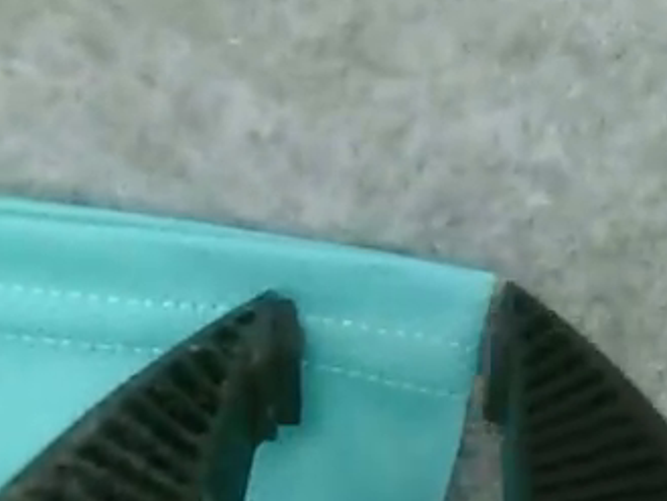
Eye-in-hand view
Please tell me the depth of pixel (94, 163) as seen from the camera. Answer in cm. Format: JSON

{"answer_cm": 11.6}

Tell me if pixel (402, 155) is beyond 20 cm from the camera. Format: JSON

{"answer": false}

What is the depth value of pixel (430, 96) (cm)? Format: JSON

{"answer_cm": 11.7}

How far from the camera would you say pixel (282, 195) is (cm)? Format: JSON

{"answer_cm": 11.9}

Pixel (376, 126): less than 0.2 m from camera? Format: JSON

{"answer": true}

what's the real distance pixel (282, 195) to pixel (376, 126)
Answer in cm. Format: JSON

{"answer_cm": 1.5}

